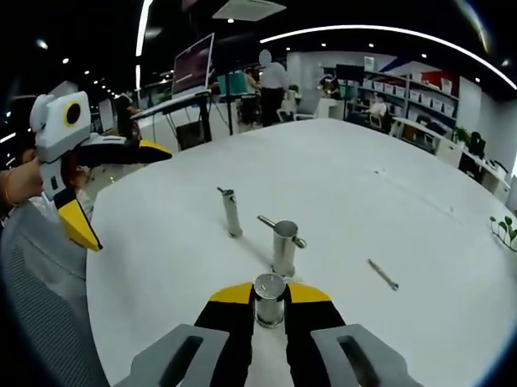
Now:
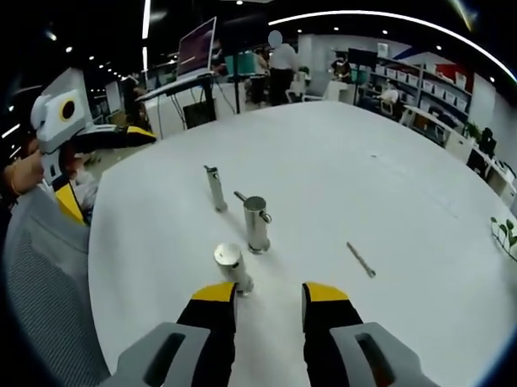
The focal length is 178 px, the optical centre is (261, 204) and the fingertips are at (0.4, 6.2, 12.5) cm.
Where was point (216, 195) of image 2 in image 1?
[231, 219]
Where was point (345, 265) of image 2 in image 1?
[369, 282]
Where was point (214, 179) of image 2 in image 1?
[231, 202]
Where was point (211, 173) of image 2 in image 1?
[227, 196]
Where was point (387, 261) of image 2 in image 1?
[407, 272]
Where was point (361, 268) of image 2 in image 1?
[384, 283]
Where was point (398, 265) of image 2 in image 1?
[416, 275]
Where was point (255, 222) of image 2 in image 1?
[284, 248]
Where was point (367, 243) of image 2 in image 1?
[384, 256]
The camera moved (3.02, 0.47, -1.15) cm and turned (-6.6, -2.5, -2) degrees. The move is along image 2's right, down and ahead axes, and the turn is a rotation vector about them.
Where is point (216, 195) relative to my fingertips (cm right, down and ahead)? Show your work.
Same point in image 1: (231, 219)
Lens distortion: small
With the camera's turn undone = (231, 219) rotated by (6.6, 2.5, 2) degrees = (239, 198)
Shift in x = 239 - 216 = 23 px
Pixels from centre = 239 - 261 = -22 px
Depth = (focal length · move right - pixels from centre · move ahead) / shift = (178 · 3.02 - (-22) · (-1.15)) / 23 = (537.56 - 25.3) / 23 = 512.26 / 23 = 22.3 cm
Right of the camera = (x - centre x) · depth / focal length = (216 - 261) · 22.3 / 178 = -5.6 cm
Down from the camera = (y - centre y) · depth / focal length = (195 - 204) · 22.3 / 178 = -1.1 cm
Offset = (right, down, depth) - fingertips = (-5.6, -1.1, 22.3) - (0.4, 6.2, 12.5) = (-6.0, -7.3, 9.8) cm
Between the fingers? no
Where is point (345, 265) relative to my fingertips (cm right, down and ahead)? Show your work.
Same point in image 1: (369, 282)
Lens distortion: too large to triangulate
Depth ≈ 16.9 cm
Right of the camera ≈ 9.2 cm
Down from the camera ≈ 6.6 cm
Offset = (right, down, depth) - fingertips = (9.2, 6.6, 16.9) - (0.4, 6.2, 12.5) = (8.8, 0.4, 4.4) cm
Between the fingers? no
